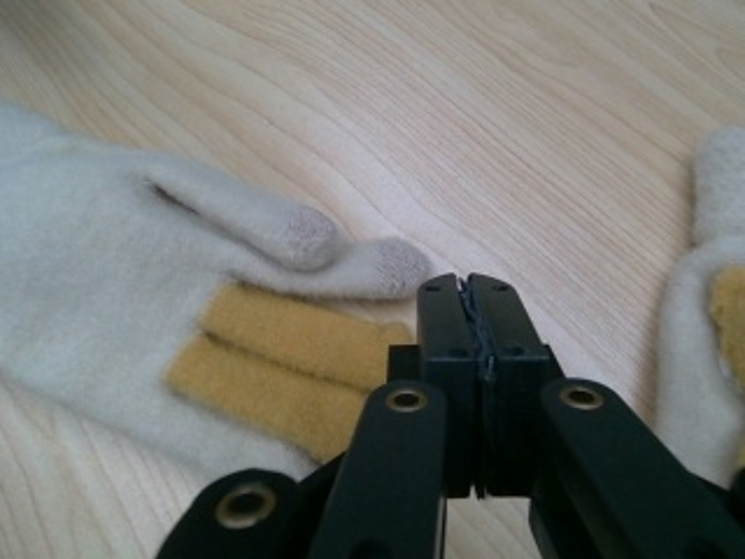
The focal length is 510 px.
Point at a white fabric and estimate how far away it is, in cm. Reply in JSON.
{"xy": [91, 236], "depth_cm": 14.5}
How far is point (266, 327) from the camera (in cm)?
14.7
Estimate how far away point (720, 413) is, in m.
0.145
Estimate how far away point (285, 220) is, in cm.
15.4
